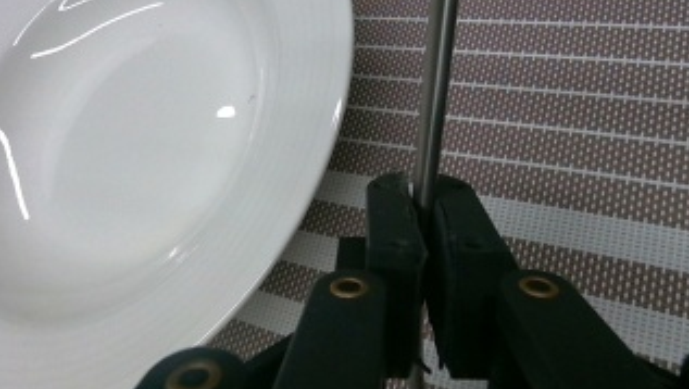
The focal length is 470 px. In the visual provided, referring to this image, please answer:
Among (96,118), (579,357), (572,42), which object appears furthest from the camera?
(96,118)

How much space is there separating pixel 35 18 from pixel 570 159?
0.231 m

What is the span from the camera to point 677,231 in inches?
4.72

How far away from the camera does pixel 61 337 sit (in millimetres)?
152

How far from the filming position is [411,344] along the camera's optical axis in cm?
7.8

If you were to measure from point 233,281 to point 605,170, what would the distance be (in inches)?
4.27

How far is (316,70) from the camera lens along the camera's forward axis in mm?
139

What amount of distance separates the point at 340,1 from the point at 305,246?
0.259 feet

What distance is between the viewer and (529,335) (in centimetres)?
5.9

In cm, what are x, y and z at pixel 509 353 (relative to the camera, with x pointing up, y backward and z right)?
(-2.4, -7.0, 2.5)

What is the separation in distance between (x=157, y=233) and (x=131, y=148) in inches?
1.65

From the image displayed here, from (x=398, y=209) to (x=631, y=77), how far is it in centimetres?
9.9

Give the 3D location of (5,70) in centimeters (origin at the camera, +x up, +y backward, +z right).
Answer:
(5.5, -21.7, -15.1)

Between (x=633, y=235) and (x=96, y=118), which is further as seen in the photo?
(x=96, y=118)

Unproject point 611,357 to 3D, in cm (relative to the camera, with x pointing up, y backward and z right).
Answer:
(-1.9, -5.4, 3.2)

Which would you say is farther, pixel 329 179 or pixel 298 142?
pixel 329 179

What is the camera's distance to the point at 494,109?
15.0 cm

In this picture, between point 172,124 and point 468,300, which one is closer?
point 468,300

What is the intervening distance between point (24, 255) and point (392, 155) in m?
0.149

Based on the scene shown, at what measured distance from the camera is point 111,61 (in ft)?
0.709

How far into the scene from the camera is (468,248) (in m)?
0.074

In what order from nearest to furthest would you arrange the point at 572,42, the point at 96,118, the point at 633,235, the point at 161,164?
the point at 633,235 → the point at 572,42 → the point at 161,164 → the point at 96,118

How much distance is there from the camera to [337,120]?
127mm
